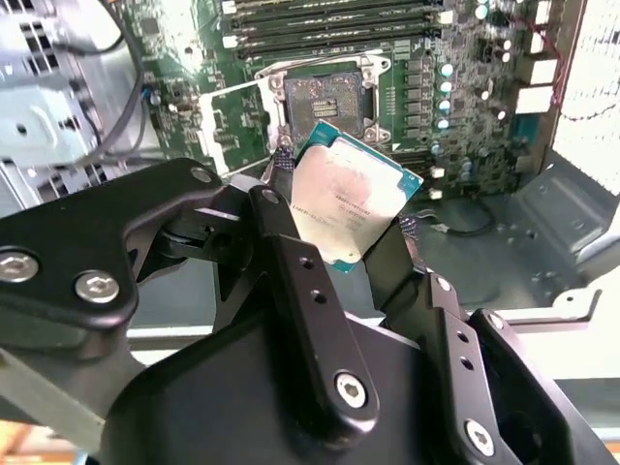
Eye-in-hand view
Is point (67, 357) less than 1.6 inches away from where the picture was taken?
=> No.
Please report the distance between the lens and point (106, 38). (in inches)
=> 11.6 inches.
Depth-wise, which is further back, point (151, 80) or point (181, 328)?
=> Point (151, 80).
Let me check the distance from point (67, 357) to point (458, 15). (in inches)
=> 11.9 inches.
From the viewpoint of this shot, is point (496, 175) under 7 inches away?
=> No.
the camera and point (458, 15) more than 20 inches apart?
=> No.
